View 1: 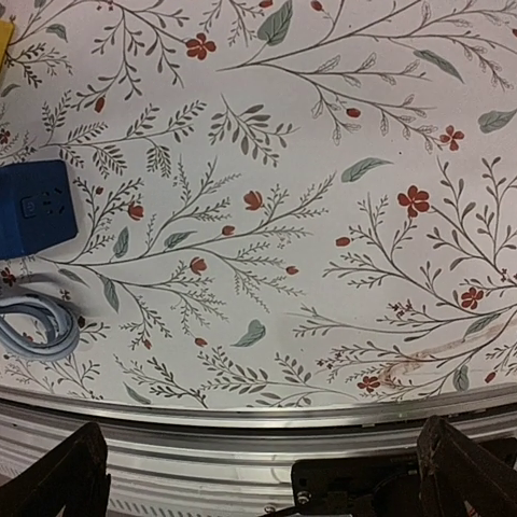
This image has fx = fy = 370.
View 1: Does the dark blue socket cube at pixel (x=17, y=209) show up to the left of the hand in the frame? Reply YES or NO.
YES

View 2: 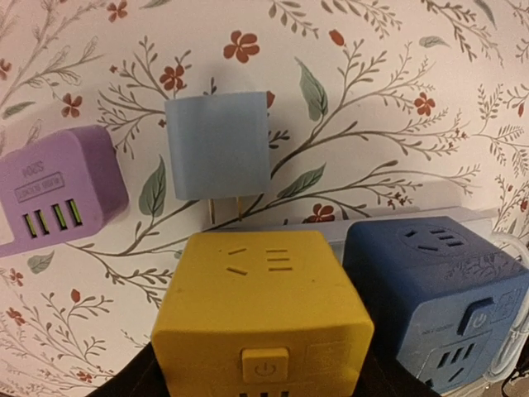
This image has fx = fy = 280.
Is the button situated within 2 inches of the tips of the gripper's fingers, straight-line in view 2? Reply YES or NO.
YES

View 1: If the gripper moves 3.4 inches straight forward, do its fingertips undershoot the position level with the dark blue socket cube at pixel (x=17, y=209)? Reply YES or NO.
YES

